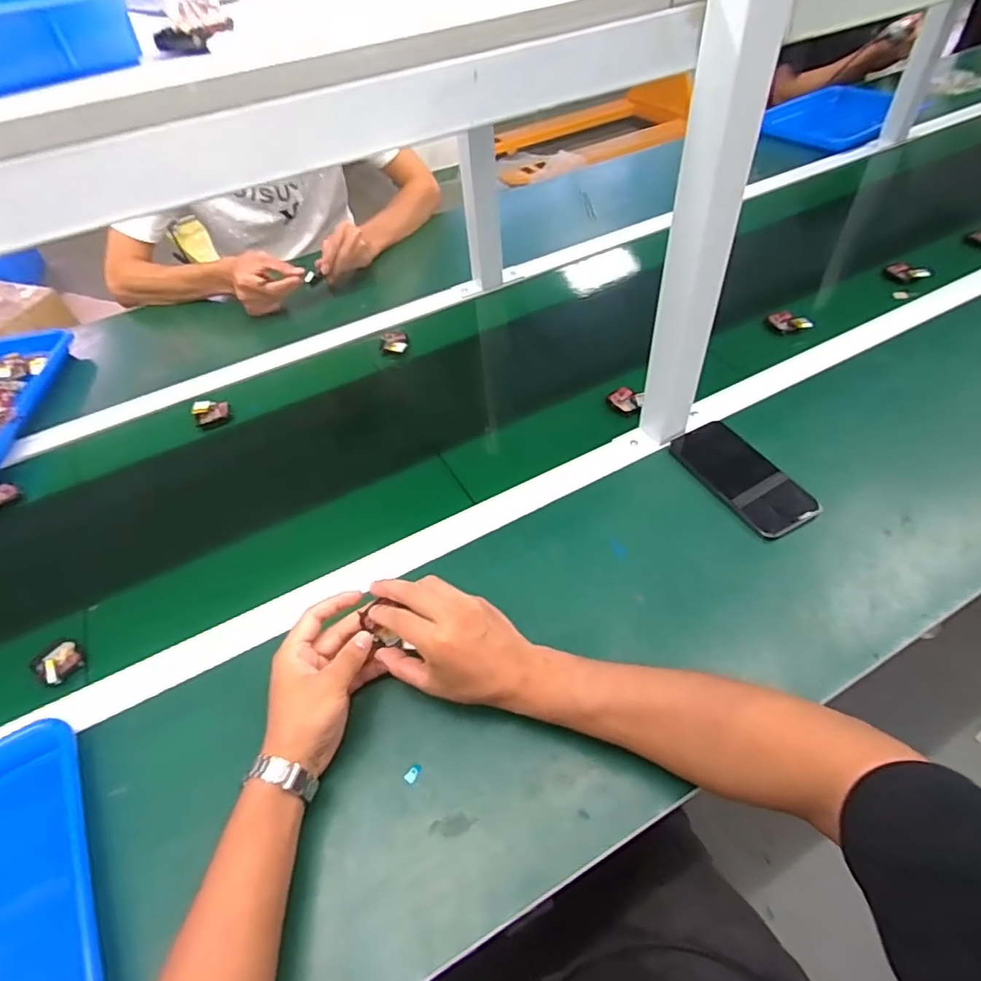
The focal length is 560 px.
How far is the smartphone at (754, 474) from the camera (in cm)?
62.5
